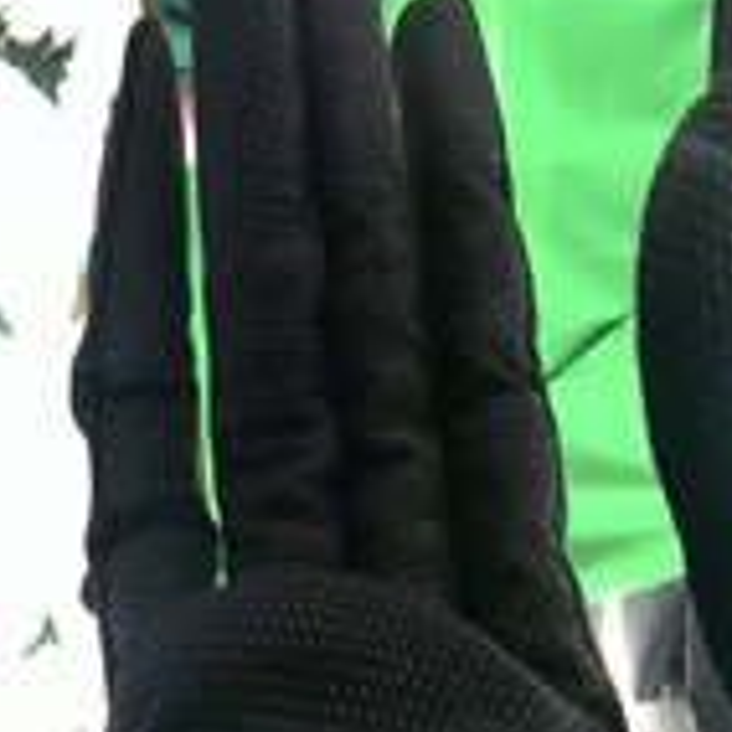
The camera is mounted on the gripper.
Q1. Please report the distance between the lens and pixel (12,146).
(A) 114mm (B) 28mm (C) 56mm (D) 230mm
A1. D

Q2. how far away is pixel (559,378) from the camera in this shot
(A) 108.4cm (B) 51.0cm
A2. A

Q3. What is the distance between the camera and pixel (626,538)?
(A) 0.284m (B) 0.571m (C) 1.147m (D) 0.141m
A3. C

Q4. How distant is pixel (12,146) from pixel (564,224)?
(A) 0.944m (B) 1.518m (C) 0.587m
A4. A

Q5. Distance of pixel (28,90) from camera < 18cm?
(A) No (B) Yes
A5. A

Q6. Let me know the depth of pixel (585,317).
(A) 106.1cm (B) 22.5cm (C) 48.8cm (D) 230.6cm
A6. A

